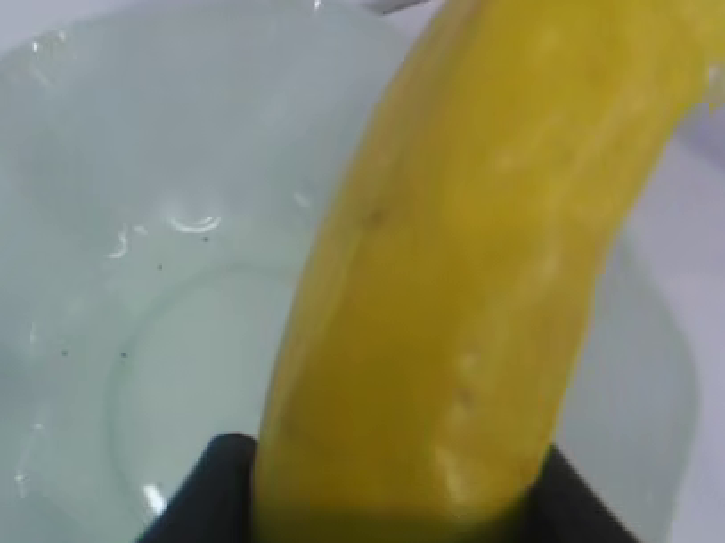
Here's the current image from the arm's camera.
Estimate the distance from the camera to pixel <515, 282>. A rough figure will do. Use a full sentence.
Pixel <515, 282> appears at a camera distance of 9 cm.

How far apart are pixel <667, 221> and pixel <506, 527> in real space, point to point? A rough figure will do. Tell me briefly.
Straight-line distance, pixel <667, 221> to pixel <506, 527>: 21 cm.

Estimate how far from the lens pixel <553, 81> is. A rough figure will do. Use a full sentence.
Along the camera's viewing axis, pixel <553, 81> is 9 cm out.

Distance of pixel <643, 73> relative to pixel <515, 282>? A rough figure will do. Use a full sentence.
The actual distance between pixel <515, 282> and pixel <643, 73> is close to 3 cm.

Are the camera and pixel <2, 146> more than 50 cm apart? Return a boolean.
false

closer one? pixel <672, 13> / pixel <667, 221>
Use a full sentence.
Pixel <672, 13> and pixel <667, 221> differ in depth, and the closer of them is pixel <672, 13>.

